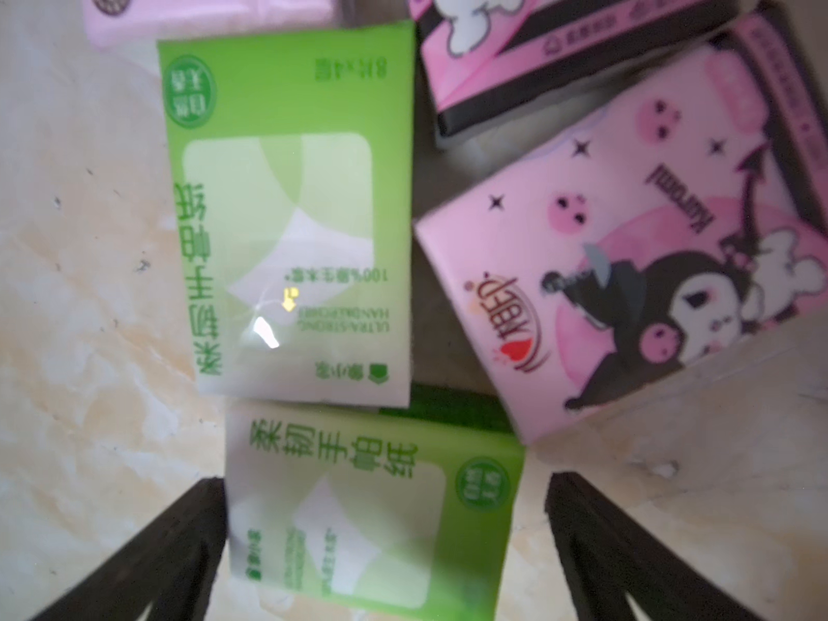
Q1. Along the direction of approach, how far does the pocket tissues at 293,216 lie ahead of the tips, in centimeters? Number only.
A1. 1.0

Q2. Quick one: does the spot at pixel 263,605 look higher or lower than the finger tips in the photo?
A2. lower

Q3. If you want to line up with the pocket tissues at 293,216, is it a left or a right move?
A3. left

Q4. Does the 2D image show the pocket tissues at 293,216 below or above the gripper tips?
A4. above

